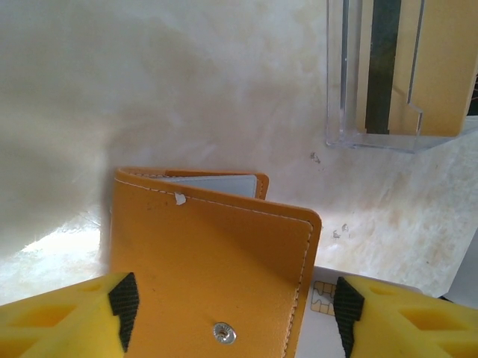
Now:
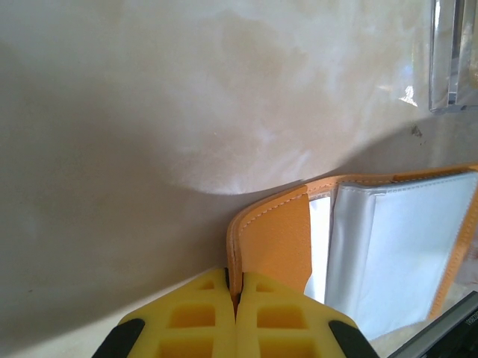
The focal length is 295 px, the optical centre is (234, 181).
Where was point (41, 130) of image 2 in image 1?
out of view
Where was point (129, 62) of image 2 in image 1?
[71, 30]
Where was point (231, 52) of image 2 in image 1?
[156, 48]
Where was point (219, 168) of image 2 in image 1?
[133, 135]
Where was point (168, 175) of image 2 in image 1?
[87, 127]
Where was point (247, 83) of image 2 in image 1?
[166, 74]
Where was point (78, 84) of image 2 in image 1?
[25, 34]
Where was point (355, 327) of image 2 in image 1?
on the gripper
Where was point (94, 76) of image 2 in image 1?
[39, 32]
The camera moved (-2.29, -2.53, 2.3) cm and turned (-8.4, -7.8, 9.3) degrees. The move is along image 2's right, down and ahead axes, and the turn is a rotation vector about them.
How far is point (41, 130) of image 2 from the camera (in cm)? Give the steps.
In image 1: out of view, so can't triangulate
Estimated depth ≈ 6.4 cm
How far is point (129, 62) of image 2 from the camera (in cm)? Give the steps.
In image 1: (71, 30)
Lens distortion: small
Without the rotation = (71, 30) rotated by (8.4, 7.8, -9.3) degrees = (84, 11)
Disparity in y = 11 - 62 = -51 px
Pixels from centre = 11 - 181 = -170 px
Depth = (focal length · move down - pixels from centre · move ahead) / disparity = (295 · (-2.53) - (-170) · 2.3) / (-51) = (-746.35 - (-391)) / (-51) = -355.35 / (-51) = 7.0 cm
